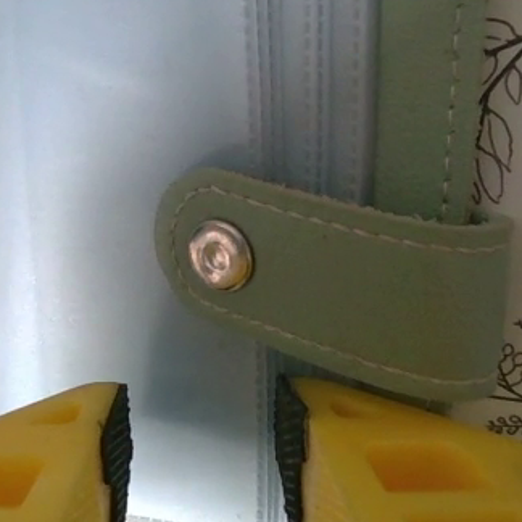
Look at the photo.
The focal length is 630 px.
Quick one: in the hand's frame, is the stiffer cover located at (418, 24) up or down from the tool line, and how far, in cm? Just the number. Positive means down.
-5.5
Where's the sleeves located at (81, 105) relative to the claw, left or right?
left
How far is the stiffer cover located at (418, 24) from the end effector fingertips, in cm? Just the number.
6.1
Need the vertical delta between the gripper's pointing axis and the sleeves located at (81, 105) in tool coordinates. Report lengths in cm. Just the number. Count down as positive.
-4.0
